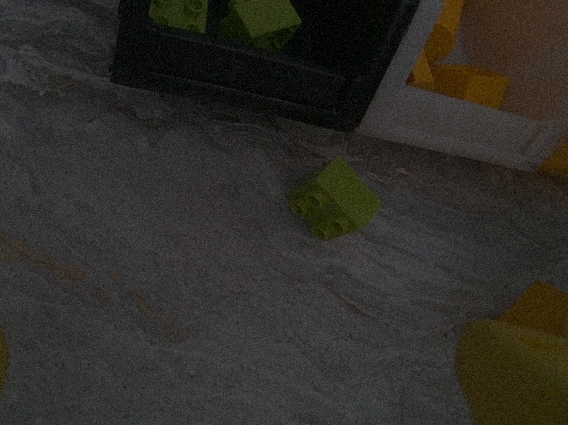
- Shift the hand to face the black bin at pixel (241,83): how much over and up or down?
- Slide 5 millimeters right and 22 millimeters up.
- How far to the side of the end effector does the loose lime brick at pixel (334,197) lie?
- About 47 millimeters right, I think.
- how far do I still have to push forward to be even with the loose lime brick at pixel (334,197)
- Approximately 112 millimeters.
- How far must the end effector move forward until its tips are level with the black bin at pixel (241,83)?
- 130 millimeters in the pointing direction.
